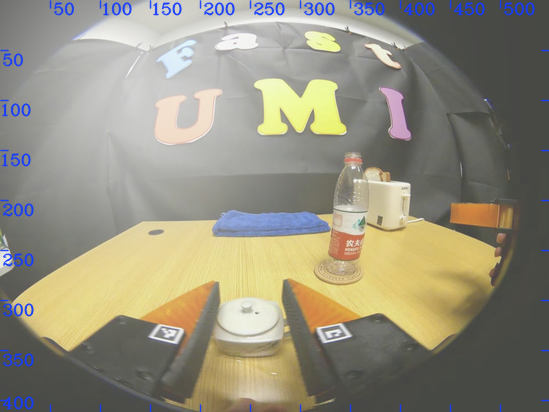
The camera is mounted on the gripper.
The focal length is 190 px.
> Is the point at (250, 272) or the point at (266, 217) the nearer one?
the point at (250, 272)
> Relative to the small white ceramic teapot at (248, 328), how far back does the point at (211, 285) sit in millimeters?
32mm
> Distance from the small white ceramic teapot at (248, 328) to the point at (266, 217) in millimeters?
451mm
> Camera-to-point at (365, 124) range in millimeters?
576mm
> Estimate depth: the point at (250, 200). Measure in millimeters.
631mm
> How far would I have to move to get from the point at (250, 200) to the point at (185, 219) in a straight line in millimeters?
270mm
